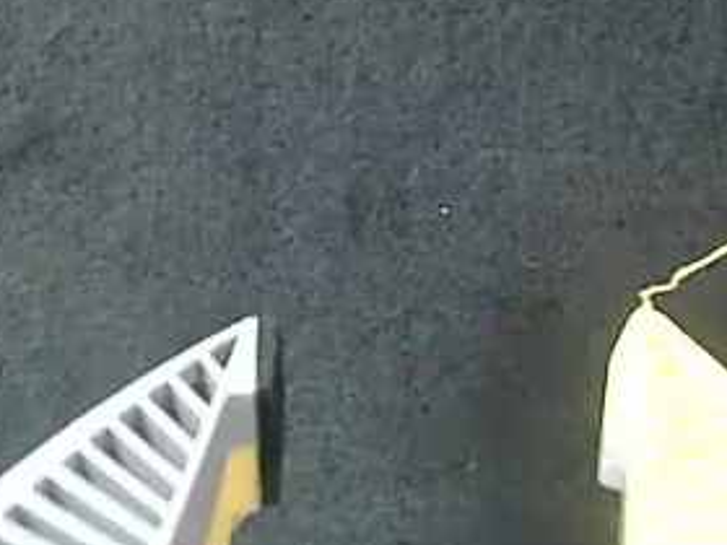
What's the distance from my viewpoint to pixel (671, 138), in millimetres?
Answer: 164mm
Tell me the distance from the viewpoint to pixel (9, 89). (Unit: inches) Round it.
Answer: 7in
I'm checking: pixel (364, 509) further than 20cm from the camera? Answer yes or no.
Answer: no
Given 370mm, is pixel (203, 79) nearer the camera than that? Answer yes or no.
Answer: yes
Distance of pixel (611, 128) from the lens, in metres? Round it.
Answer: 0.17m
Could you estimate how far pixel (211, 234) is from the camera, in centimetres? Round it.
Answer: 18cm
